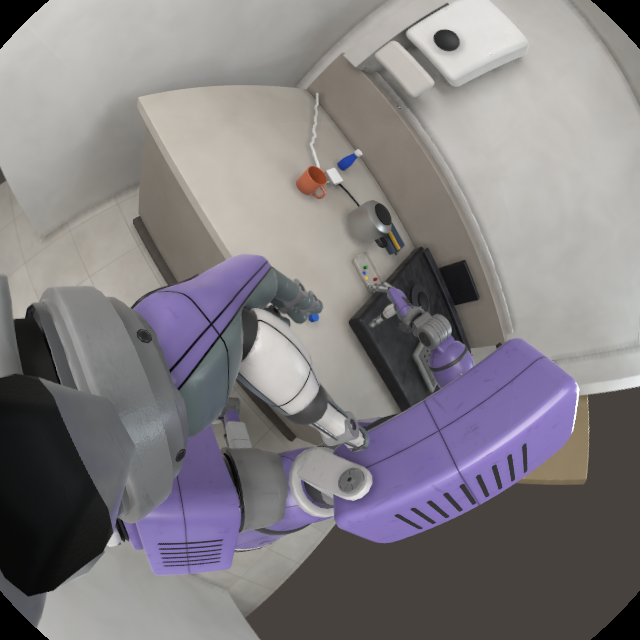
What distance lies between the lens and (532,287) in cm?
107.0

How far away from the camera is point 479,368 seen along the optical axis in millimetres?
212

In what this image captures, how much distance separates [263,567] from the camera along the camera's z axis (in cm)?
119.7

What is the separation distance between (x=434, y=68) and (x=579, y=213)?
1006mm

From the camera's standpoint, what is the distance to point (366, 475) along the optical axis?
7.25 inches

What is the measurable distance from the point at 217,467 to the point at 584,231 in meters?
1.62

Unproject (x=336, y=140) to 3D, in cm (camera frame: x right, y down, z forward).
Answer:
(8.5, -92.6, 107.4)

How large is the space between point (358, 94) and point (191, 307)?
145.4 centimetres

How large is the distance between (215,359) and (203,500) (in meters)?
0.19

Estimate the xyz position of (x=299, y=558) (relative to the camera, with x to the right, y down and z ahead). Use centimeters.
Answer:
(-16.4, 191.0, 137.8)

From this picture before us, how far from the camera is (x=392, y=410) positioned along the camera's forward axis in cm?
96.9

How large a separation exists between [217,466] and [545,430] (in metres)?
0.31

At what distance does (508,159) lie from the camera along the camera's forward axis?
2.630ft

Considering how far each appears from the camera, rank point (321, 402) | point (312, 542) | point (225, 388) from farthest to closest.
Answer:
point (312, 542) > point (321, 402) > point (225, 388)

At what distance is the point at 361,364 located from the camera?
89.8cm

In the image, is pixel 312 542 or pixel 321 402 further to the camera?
pixel 312 542

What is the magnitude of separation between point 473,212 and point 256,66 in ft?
4.59

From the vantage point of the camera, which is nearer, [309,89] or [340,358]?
[340,358]

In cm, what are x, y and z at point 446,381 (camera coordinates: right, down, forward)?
(30.5, 14.8, 54.5)

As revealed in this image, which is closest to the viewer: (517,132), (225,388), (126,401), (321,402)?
(126,401)

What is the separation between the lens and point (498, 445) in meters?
0.14

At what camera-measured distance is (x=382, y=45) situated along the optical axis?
2.076ft

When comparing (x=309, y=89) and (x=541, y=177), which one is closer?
(x=541, y=177)
